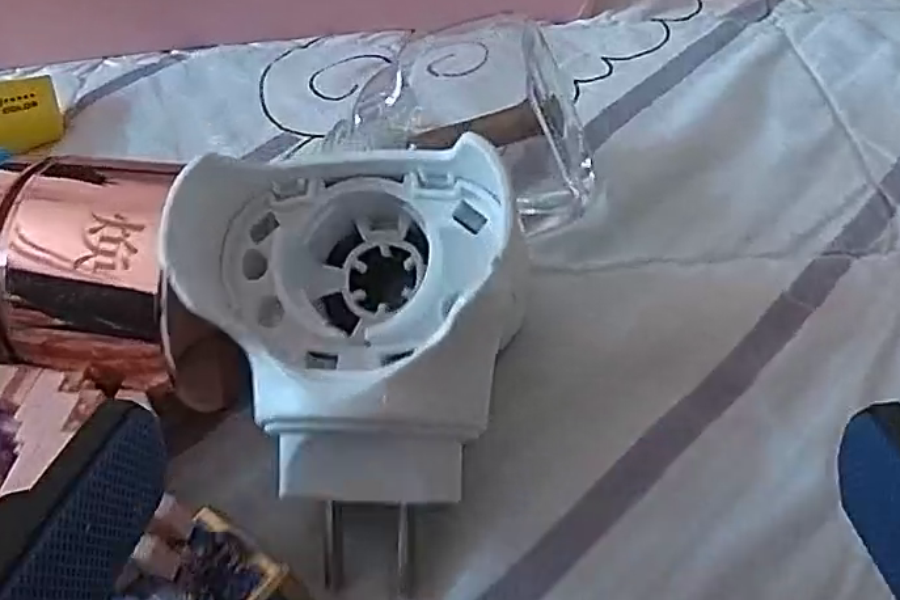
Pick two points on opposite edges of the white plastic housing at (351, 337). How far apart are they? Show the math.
Actual size ≈ 5.5 cm
Edge pixels: (337, 156), (364, 501)
Size in pixels = √((364 - 337)² + (501 - 156)²) = 346 px
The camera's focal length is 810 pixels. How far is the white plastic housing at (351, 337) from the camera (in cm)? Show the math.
Depth = focal length · actual size / size in pixels = 810 · 5.5 / 346 = 12.9 cm
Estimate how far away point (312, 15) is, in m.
0.237
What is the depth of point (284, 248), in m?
0.126
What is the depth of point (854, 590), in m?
0.107
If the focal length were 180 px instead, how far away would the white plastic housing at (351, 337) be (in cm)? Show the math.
Depth = focal length · actual size / size in pixels = 180 · 5.5 / 346 = 2.9 cm
